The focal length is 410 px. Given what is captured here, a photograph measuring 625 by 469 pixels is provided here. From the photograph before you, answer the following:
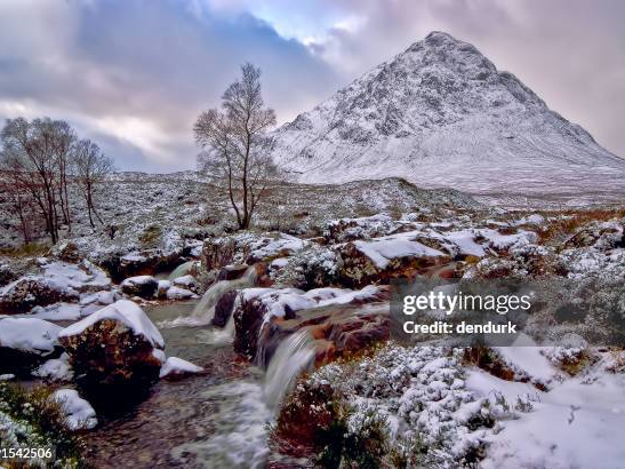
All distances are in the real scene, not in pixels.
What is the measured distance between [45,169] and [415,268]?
101 feet

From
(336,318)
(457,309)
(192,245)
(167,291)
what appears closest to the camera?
(457,309)

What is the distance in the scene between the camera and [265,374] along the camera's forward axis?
387 inches

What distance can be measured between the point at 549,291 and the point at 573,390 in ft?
7.76

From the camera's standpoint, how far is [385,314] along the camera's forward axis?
27.8 ft

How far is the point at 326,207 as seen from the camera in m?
40.6

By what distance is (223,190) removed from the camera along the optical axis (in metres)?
54.8

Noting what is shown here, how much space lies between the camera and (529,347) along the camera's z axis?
600cm

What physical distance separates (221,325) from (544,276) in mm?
11137

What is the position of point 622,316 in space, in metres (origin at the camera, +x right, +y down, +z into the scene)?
(4.57, 1.20, 5.84)

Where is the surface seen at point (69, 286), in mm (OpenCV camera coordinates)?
(-10178, 2177, 17405)

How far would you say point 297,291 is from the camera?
13.3 meters

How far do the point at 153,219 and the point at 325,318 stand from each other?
27777 mm

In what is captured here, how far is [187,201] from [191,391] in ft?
142

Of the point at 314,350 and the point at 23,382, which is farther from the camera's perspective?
the point at 23,382

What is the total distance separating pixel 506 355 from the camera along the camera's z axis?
5.80 m

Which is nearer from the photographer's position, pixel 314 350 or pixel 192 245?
pixel 314 350

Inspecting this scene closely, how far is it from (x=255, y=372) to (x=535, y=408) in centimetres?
703

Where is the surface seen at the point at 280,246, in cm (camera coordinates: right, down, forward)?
(-152, 57, 1955)

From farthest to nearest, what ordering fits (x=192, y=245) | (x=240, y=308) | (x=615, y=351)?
(x=192, y=245) > (x=240, y=308) > (x=615, y=351)

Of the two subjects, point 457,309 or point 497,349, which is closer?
point 497,349

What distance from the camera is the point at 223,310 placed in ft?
50.6

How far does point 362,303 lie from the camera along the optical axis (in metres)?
10.0
